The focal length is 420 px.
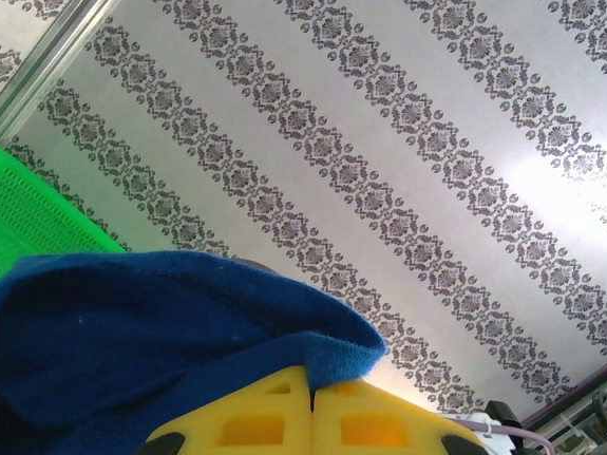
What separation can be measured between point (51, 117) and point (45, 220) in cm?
17.7

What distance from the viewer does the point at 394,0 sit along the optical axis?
0.62 metres

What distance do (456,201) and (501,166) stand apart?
3.38 inches

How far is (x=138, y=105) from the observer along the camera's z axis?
0.70 m

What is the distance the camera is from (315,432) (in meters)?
0.06

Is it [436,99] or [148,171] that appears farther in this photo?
[148,171]

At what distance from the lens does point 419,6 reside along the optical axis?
0.62 meters

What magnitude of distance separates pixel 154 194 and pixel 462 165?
0.51m

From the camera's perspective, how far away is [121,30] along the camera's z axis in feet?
2.22

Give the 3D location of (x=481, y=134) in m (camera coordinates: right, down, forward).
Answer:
(0.276, -0.143, 0.639)

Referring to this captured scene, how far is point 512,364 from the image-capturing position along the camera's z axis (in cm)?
69.7

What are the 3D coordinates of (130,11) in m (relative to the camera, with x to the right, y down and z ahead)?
(-0.276, -0.345, 0.670)

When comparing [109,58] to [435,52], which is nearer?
[435,52]

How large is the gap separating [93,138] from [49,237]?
0.18 metres

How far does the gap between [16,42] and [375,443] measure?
2.576ft

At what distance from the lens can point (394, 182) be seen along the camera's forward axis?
668mm

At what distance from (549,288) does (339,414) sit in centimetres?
72.2

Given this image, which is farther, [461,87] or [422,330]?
[422,330]

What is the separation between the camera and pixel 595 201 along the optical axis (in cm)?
63.7

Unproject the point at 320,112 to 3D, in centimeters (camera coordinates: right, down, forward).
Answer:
(2.7, -18.2, 66.3)

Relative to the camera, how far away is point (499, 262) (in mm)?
670
